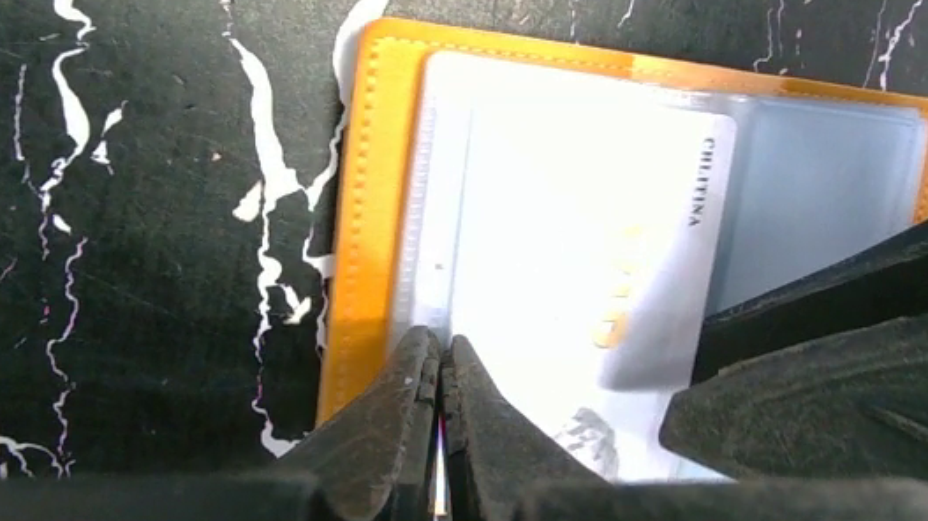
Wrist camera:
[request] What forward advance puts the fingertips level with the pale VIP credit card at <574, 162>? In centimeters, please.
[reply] 2.7
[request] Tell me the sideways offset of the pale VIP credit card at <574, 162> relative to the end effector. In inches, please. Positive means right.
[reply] 1.1
